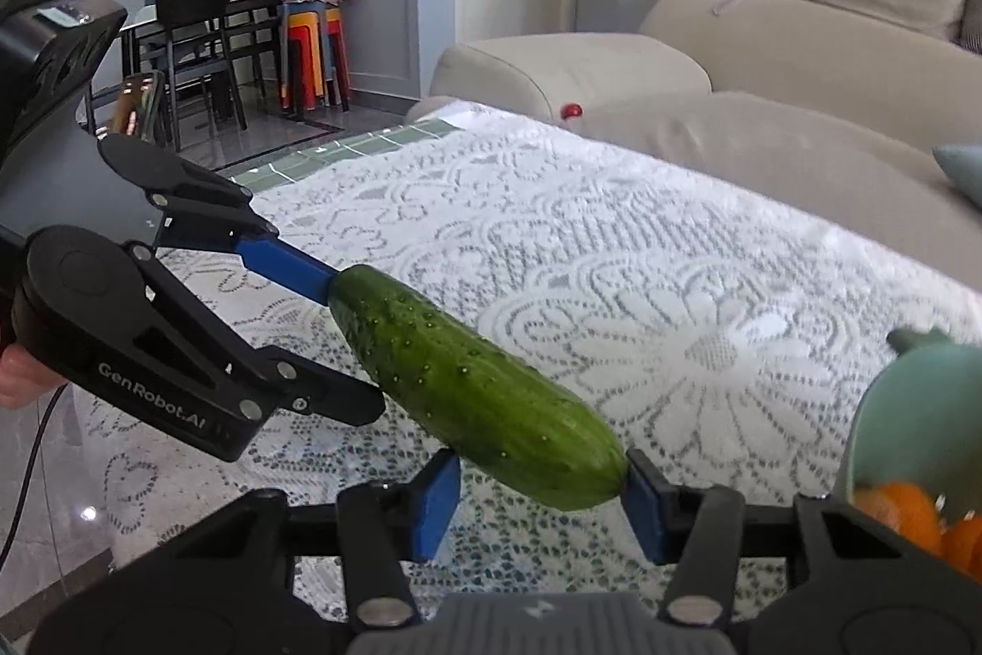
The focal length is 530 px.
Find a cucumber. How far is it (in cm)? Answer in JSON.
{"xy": [531, 433], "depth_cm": 12.9}
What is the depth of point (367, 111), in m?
2.403
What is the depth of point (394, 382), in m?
0.155
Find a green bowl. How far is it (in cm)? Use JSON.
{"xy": [981, 426], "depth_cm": 16.7}
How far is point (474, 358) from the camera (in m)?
0.146
